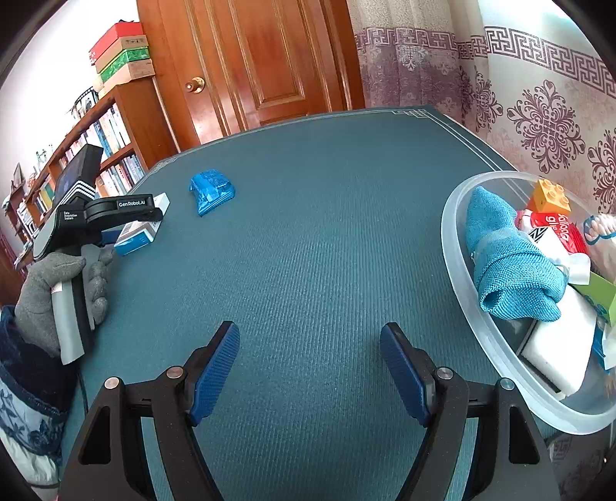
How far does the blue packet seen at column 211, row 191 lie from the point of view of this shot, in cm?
26.1cm
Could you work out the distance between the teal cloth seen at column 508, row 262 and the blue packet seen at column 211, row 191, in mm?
289mm
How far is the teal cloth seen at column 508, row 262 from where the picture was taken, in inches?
3.0in
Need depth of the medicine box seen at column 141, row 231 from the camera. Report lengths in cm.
24.1cm
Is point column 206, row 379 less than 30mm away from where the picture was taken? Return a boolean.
false
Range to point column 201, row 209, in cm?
25.9cm
